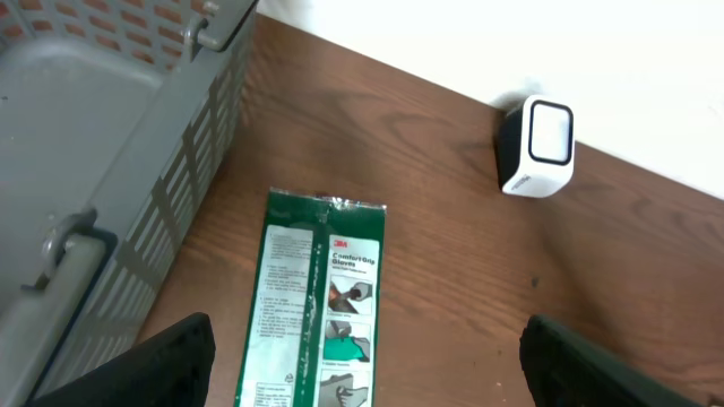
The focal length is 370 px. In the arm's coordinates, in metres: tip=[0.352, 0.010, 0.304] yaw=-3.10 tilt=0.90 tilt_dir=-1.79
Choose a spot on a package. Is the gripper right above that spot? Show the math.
Package: pixel (308, 365)
Spot straight below the gripper: (266, 353)
Offset right in the picture ≈ 0.043 m
Offset up in the picture ≈ -0.011 m
Picture right, in the arm's axes = (cos(yaw), sin(yaw)) = (cos(-3.10), sin(-3.10)) = (-0.999, -0.042)
Picture up, in the arm's axes = (-sin(yaw), cos(yaw)) = (0.042, -0.999)
Move = offset right × picture right + offset up × picture up = 0.043 × (-0.999, -0.042) + (-0.011) × (0.042, -0.999) = (-0.043, 0.009) m
Target = tip + move = (0.352, 0.010) + (-0.043, 0.009) = (0.309, 0.019) m
Length of the move = √((-0.043)² + 0.009²) = 0.044 m
Lined up (within 0.02 m)? 0.044 ≥ 0.02, so no
